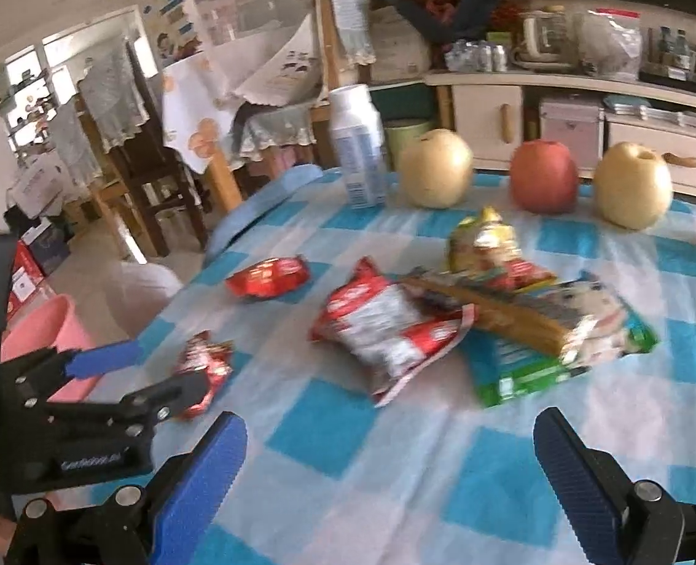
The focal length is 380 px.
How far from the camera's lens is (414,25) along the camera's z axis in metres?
1.158

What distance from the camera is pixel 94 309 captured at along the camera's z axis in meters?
1.548

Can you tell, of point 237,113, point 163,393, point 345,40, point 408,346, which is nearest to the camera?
point 163,393

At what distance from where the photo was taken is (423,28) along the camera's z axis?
3.762ft

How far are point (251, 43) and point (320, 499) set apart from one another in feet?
4.897

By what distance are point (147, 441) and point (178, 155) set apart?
1.368 meters

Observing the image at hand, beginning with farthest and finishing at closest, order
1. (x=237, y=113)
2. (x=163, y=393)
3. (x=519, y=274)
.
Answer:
(x=237, y=113) → (x=519, y=274) → (x=163, y=393)

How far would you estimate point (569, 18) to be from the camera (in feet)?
3.055

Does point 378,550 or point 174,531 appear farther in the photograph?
point 378,550

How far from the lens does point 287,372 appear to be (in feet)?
0.825

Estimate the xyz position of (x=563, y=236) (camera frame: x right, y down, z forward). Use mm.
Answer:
(186, -43, 291)

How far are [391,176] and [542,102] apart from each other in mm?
939

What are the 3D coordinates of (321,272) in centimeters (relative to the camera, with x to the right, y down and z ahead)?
(-2.4, -0.9, 33.7)

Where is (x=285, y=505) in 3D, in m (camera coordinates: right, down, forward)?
(-0.037, 0.117, 0.175)

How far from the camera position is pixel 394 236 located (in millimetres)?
354

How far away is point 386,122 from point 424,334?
1455 mm

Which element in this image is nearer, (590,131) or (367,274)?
(367,274)

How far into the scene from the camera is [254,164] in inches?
65.12

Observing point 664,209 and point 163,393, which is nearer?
point 163,393

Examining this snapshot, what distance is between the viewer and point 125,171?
4.654 ft

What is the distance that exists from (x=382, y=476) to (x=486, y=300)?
0.116m

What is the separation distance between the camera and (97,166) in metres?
1.336

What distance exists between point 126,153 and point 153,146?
0.223 meters
